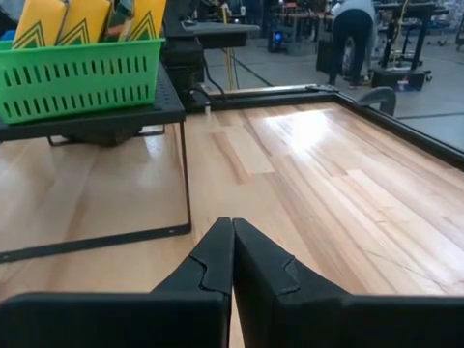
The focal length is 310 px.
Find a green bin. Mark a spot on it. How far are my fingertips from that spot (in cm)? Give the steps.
Where the fingertips would meet: at (236, 229), depth ≈ 10.9 cm
Green bin: at (46, 82), depth ≈ 24.4 cm
Ahead = object depth − fingertip depth = 24.4 − 10.9 = 13.5 cm
Right of the fingertips ≈ -13.5 cm
Down from the fingertips ≈ -9.2 cm
Distance = √(ahead² + right² + down²) = √(13.5² + (-13.5)² + (-9.2)²) = 21.2 cm
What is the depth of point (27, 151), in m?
0.56
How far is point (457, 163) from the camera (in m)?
0.45
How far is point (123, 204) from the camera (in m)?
0.40
